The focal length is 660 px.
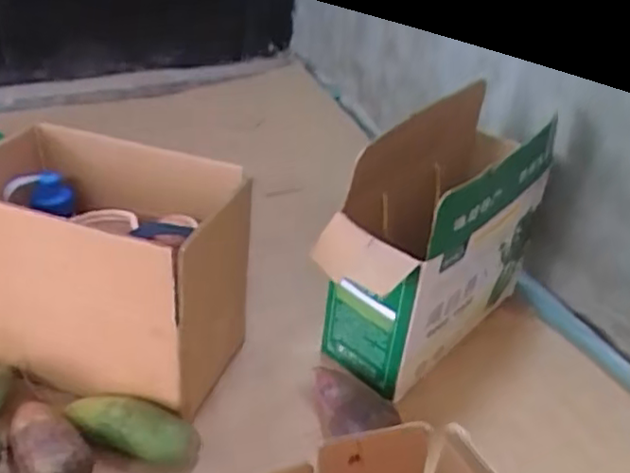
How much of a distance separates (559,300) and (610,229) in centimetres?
18.8

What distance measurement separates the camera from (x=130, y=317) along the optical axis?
2.501ft

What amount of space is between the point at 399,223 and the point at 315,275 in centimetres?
16.0

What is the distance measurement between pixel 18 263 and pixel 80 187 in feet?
1.00

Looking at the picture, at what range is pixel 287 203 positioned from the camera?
4.338 ft

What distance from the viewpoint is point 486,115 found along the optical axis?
114.1 cm

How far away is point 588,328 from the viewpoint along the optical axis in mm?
1103

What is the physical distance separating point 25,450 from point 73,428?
62 mm

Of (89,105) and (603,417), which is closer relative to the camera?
(603,417)

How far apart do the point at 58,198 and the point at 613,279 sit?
0.85m

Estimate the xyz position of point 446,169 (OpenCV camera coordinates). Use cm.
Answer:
(21.8, -11.0, 109.2)

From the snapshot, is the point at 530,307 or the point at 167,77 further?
the point at 167,77

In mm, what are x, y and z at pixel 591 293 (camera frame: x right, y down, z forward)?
(454, 94, 1084)

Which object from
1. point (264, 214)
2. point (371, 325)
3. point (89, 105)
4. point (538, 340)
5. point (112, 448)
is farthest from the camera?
point (89, 105)

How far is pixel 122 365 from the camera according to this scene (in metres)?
0.83

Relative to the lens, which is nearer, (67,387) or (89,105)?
(67,387)

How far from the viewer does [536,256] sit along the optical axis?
1165mm

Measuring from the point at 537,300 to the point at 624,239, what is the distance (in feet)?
0.61

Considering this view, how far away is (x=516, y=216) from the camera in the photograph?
0.96m

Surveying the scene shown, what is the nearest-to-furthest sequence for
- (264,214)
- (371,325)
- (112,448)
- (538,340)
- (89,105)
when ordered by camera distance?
(112,448), (371,325), (538,340), (264,214), (89,105)

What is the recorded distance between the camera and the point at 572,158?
1.06 metres

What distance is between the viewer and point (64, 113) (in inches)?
61.86

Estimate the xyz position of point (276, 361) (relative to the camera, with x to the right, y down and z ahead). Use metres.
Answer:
(-0.058, 0.188, 0.993)
